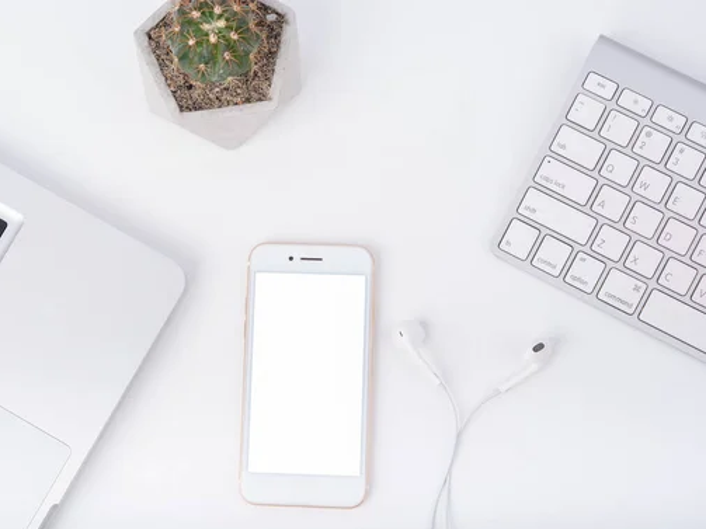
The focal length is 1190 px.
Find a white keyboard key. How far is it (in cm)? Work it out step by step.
Location: (557, 216)
Endpoints: (522, 199), (591, 233)
Size in the image = √((591 - 522)² + (233 - 199)²) = 77 px
Actual size ≈ 4.0 cm
Distance = focal length · actual size / size in the image = 1190 · 4.0 / 77 = 61.8 cm
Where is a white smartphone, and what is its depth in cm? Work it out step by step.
Location: (308, 376)
Endpoints: (302, 505), (313, 247)
Size in the image = √((313 - 302)² + (505 - 247)²) = 258 px
Actual size ≈ 13.6 cm
Distance = focal length · actual size / size in the image = 1190 · 13.6 / 258 = 62.7 cm
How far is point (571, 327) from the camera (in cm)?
62.5
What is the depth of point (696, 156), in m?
0.62
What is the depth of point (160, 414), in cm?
63.0
